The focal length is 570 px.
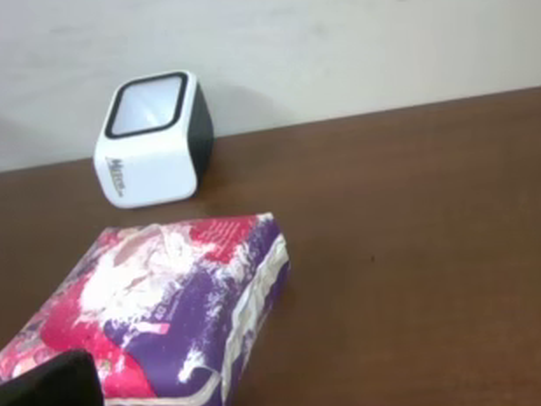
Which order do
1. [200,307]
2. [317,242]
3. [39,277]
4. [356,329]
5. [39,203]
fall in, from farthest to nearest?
[39,203], [39,277], [317,242], [356,329], [200,307]

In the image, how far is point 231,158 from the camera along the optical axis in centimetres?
61.0

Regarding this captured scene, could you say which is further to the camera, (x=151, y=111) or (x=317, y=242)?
(x=151, y=111)

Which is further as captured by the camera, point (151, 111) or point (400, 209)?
point (151, 111)

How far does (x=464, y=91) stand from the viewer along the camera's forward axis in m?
0.584

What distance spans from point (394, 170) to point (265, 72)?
20.2cm

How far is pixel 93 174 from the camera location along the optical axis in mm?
675

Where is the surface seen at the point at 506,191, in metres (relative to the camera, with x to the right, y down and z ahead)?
(0.184, -0.008, 0.420)

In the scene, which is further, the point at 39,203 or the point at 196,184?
the point at 39,203

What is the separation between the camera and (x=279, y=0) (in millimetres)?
574

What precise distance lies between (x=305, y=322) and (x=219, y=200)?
20.3 cm

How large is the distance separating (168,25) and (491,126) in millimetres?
347

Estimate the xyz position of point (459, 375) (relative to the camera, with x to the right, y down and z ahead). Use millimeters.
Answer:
(100, 92, 293)

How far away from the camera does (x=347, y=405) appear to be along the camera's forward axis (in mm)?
303

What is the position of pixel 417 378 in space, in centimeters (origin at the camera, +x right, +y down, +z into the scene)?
(7.9, 9.5, 30.1)

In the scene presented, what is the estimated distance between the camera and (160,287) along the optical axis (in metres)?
0.335

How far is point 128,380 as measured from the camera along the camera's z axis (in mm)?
291

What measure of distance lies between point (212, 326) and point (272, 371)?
0.212 feet

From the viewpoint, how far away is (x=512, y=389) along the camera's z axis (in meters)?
0.275

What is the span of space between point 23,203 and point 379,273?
1.396ft

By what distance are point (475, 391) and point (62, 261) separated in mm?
368

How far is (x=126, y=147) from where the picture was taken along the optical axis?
0.541 meters

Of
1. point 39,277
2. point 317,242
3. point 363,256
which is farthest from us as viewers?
point 39,277
